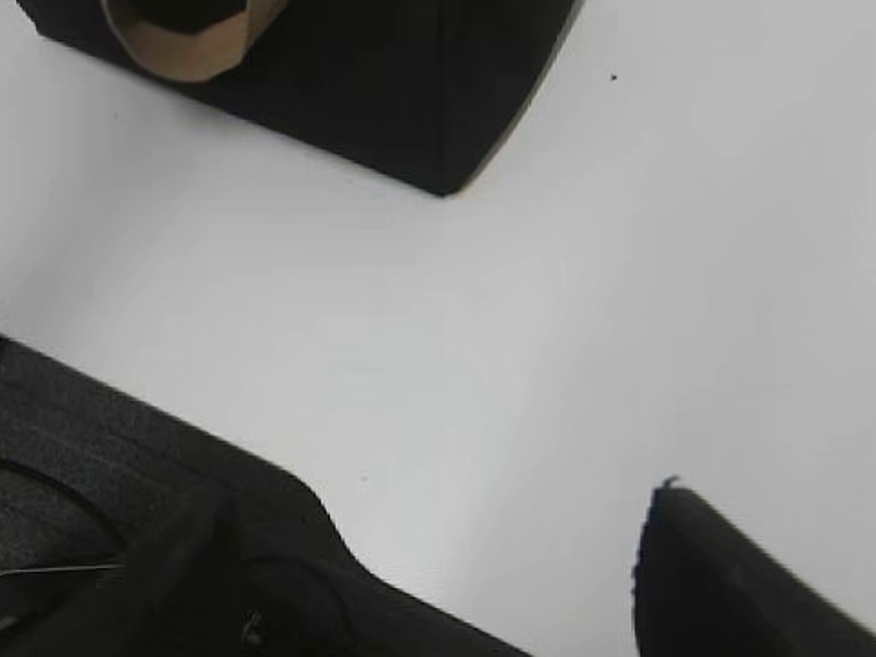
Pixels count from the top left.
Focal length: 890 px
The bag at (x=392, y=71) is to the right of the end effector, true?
nope
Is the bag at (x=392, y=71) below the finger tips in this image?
nope
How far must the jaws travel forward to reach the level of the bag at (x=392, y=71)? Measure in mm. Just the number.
283
